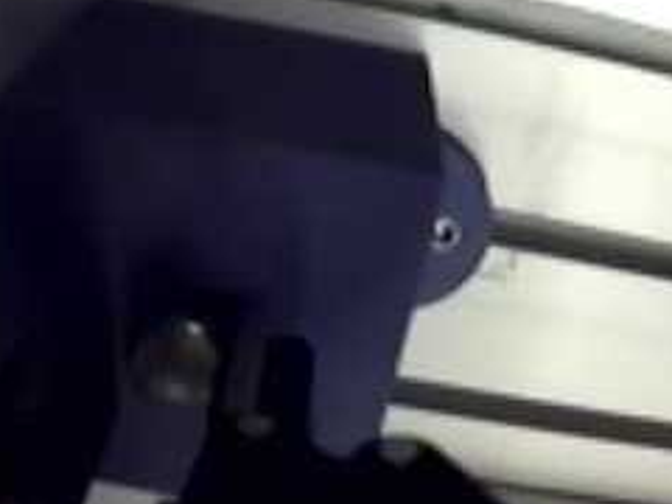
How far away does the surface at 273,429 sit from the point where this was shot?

13.5 cm

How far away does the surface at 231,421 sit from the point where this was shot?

13.7 cm

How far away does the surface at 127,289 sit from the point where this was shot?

18.1 cm

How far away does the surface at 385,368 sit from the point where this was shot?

18.7 cm

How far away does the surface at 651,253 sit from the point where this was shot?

25.9 cm

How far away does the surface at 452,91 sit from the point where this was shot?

23.6 cm

